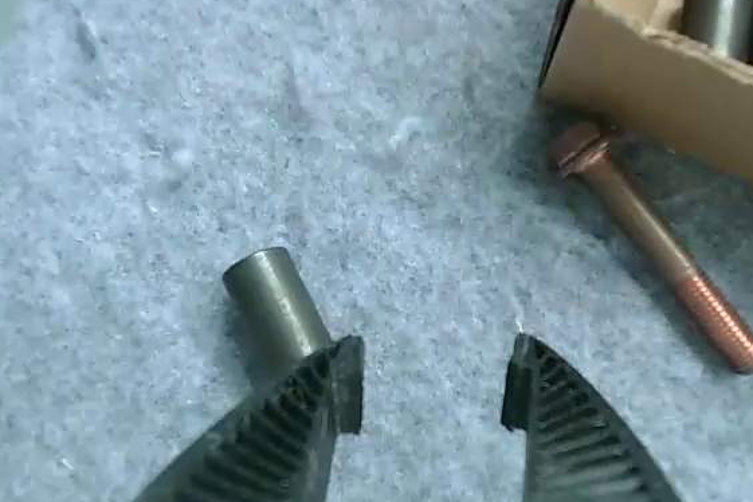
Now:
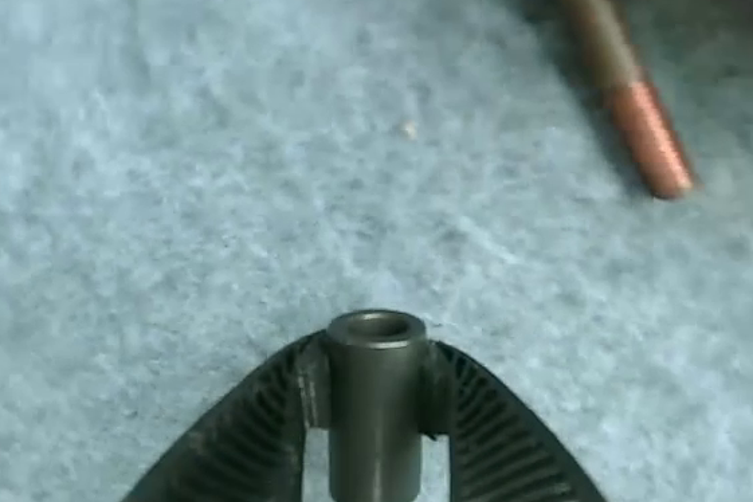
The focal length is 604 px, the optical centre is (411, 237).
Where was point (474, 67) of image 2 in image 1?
[563, 275]
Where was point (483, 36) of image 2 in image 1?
[567, 250]
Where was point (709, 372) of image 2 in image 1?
out of view
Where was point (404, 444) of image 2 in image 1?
moved
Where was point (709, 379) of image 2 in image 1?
out of view
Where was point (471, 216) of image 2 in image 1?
hidden
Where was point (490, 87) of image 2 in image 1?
[578, 289]
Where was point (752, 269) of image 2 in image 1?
out of view
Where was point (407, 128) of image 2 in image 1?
[514, 325]
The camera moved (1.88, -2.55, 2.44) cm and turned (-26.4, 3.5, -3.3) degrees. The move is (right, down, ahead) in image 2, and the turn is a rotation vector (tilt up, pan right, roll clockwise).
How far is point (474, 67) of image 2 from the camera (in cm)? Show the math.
Match in image 1: (563, 275)
Lens distortion: small
Corrected for the turn = (563, 275) rotated by (26.4, -3.5, 3.3) degrees = (540, -7)
Shift in y = -7 - 67 = -74 px
Pixels from centre = -7 - 237 = -244 px
Depth = (focal length × move down - pixels from centre × move ahead) / shift = (604 × (-2.55) - (-244) × 2.44) / (-74) = (-1540.2 - (-595.36)) / (-74) = -944.84 / (-74) = 12.8 cm
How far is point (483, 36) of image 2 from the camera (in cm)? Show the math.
Match in image 1: (567, 250)
Lens distortion: small
Corrected for the turn = (567, 250) rotated by (26.4, -3.5, 3.3) degrees = (549, -35)
Shift in y = -35 - 36 = -71 px
Pixels from centre = -35 - 237 = -272 px
Depth = (focal length × move down - pixels from centre × move ahead) / shift = (604 × (-2.55) - (-272) × 2.44) / (-71) = (-1540.2 - (-663.68)) / (-71) = -876.52 / (-71) = 12.3 cm
